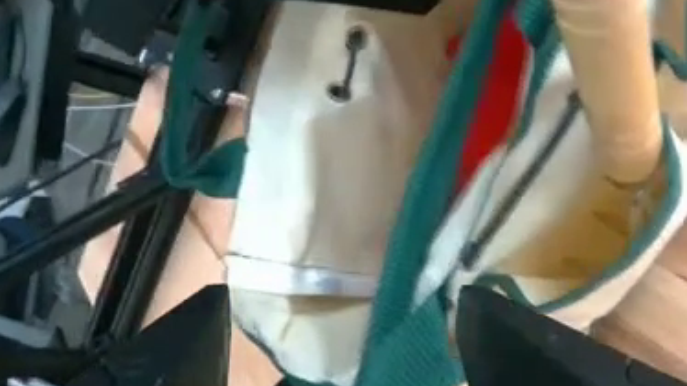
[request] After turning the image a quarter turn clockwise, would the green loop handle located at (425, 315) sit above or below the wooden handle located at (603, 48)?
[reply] above
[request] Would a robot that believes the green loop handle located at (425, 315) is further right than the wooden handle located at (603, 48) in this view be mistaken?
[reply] yes
